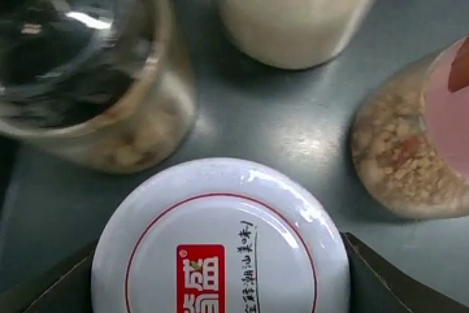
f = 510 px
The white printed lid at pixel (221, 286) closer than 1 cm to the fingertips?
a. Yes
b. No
b

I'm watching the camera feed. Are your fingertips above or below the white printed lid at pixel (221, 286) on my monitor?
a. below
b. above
b

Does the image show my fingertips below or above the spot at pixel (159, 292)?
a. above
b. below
a

